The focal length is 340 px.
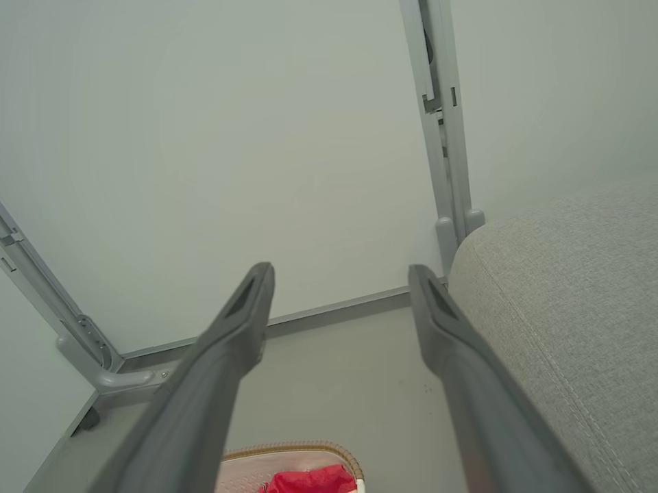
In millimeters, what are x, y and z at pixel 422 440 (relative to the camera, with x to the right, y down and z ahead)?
(161, 334, 571)

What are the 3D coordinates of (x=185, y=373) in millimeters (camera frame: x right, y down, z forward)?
(-30, 27, 70)

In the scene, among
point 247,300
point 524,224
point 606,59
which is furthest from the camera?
point 606,59

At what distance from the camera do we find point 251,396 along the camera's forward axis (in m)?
0.78

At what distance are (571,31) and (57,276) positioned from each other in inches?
49.13

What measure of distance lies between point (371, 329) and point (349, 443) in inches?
11.49

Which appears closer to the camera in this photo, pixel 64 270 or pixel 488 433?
pixel 488 433

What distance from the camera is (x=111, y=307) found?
874 millimetres

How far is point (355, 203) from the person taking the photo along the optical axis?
744mm

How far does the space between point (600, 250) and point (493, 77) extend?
1.447 feet

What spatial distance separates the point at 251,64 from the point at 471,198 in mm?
528

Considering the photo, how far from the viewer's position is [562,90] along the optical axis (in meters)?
0.63

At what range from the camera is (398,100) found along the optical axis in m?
0.65

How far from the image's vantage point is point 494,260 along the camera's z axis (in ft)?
1.35

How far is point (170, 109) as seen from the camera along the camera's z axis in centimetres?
65.8

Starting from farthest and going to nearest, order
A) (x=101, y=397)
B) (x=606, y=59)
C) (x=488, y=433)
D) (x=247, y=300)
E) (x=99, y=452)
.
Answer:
1. (x=101, y=397)
2. (x=99, y=452)
3. (x=606, y=59)
4. (x=247, y=300)
5. (x=488, y=433)

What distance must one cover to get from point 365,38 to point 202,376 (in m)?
0.68

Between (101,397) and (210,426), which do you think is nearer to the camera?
(210,426)

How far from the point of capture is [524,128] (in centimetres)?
66.6

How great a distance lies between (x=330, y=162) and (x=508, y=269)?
43.1cm

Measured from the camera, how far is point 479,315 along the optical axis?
0.39 metres

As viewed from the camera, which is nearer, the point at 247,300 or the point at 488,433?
the point at 488,433

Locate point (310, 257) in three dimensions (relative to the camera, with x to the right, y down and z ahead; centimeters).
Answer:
(-4.5, 2.8, 80.5)
